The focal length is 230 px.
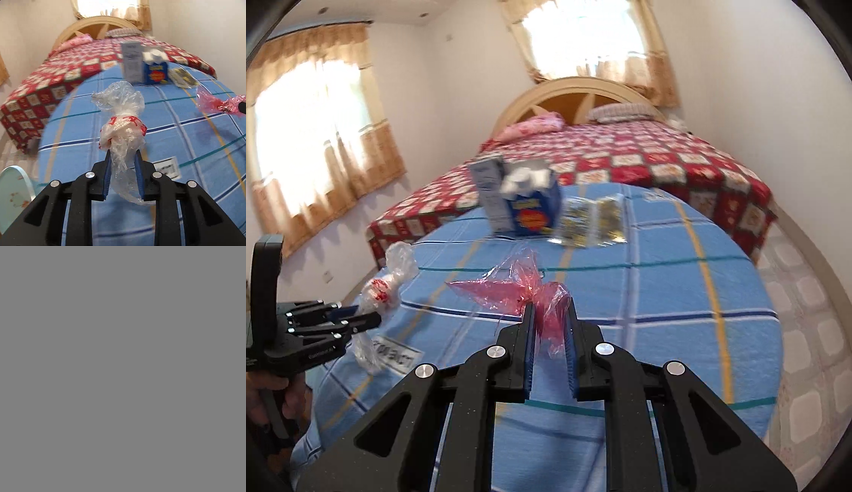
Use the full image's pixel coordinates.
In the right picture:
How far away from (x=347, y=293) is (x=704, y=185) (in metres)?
2.311

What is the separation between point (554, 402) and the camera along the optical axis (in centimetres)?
13.9

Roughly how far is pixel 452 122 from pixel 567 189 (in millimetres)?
2888

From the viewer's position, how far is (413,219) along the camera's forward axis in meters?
0.800

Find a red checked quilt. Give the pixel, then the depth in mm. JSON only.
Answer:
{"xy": [643, 159], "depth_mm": 569}

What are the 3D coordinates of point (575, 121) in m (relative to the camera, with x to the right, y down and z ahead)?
(0.316, -1.337, 2.199)

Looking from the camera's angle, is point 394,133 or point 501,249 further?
point 394,133

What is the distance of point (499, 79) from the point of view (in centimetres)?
214.0

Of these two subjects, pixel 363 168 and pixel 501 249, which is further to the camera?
pixel 363 168

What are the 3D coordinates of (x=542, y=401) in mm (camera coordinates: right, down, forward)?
(-2, 110, 142)

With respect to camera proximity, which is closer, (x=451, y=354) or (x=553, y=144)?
(x=451, y=354)

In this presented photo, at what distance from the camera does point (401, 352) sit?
20.9cm

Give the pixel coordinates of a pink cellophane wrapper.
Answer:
(519,292)

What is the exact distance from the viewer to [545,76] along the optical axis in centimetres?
203.0

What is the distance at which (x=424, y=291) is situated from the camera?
0.299 metres

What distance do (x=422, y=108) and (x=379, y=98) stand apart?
61.9 cm

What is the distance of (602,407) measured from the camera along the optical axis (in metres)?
0.127

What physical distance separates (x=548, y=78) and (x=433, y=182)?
1773 mm

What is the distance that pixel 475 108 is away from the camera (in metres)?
2.405
